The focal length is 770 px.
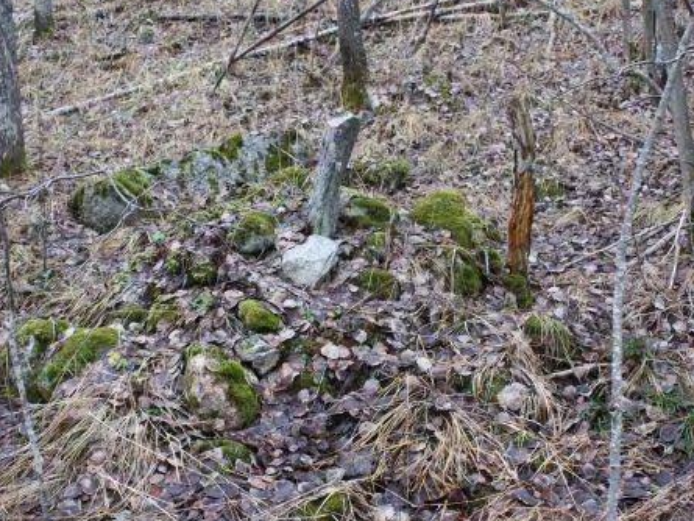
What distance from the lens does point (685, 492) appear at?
327 centimetres

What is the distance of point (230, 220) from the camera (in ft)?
16.9

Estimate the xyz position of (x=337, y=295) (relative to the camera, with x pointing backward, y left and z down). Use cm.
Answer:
(-467, 6, 21)

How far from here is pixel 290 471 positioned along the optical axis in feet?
12.0

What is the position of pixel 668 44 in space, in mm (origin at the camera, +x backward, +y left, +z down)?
(-5440, -2220, -1492)

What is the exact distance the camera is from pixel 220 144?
748 cm

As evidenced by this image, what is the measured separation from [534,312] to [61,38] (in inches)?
390

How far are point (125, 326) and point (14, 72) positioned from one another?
12.8 ft

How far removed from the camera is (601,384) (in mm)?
4035

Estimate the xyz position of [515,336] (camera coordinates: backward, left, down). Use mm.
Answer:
(-4221, -921, 415)

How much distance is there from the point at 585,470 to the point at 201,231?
2.81 metres

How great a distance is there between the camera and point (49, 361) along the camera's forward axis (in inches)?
169

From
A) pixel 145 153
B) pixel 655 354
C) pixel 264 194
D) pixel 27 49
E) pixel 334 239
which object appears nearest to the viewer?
pixel 655 354

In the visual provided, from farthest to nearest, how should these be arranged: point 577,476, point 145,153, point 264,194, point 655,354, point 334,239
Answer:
point 145,153
point 264,194
point 334,239
point 655,354
point 577,476

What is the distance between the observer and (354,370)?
4.15 m

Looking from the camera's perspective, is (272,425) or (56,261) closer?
(272,425)

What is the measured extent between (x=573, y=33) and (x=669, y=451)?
7037mm

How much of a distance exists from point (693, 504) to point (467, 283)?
79.3 inches

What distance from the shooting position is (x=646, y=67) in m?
7.77

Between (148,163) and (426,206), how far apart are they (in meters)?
3.07

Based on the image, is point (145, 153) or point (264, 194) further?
point (145, 153)

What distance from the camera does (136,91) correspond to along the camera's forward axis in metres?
9.70

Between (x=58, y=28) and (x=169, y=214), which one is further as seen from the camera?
(x=58, y=28)
